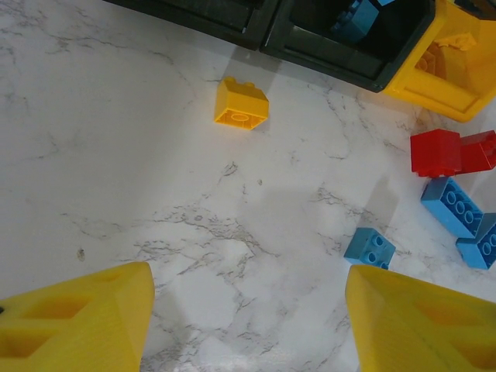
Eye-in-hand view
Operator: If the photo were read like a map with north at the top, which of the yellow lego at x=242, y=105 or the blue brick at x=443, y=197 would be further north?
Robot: The yellow lego.
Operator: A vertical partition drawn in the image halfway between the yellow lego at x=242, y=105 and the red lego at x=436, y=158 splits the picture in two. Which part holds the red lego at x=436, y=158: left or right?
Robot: Right.
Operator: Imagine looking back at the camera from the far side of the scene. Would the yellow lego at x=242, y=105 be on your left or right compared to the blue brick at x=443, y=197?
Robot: Right.
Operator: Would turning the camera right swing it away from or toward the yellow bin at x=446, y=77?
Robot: Toward.
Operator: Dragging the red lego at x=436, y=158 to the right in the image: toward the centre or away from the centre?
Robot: Away from the centre.
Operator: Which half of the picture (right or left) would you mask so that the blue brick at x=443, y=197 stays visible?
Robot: Left.
